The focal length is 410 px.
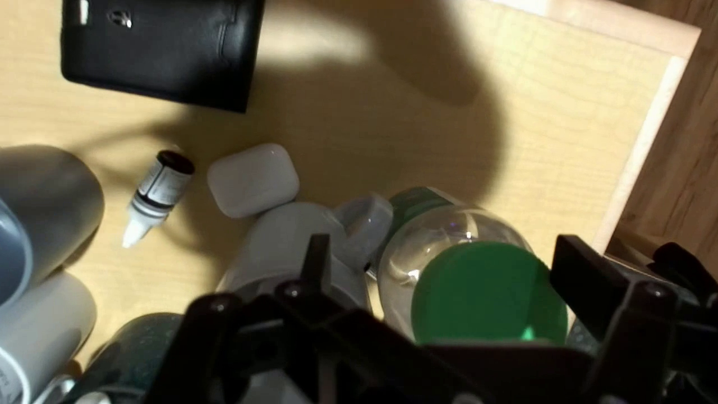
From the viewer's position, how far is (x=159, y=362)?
0.268 metres

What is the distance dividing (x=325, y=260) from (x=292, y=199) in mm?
171

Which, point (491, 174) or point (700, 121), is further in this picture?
point (700, 121)

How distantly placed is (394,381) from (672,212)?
1.574 meters

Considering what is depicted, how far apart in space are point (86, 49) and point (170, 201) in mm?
99

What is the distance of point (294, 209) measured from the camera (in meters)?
0.284

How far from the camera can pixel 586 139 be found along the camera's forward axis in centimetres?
31.4

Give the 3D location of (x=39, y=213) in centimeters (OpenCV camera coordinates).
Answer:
(-17.1, 0.5, 21.9)

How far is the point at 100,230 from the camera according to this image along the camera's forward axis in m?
0.294

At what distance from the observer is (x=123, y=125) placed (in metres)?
0.274

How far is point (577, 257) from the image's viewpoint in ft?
0.460

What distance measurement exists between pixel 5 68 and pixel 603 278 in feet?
1.113

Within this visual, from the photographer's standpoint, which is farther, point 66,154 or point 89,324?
point 89,324

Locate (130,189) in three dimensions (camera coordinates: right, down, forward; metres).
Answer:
(-0.161, -0.010, 0.287)

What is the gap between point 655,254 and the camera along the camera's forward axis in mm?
882

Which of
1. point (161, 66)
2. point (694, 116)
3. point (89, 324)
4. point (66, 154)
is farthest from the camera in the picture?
point (694, 116)

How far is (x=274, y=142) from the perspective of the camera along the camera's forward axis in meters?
0.288

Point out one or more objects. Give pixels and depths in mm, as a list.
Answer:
- table (561, 139): 312 mm
- green cap (488, 291): 155 mm
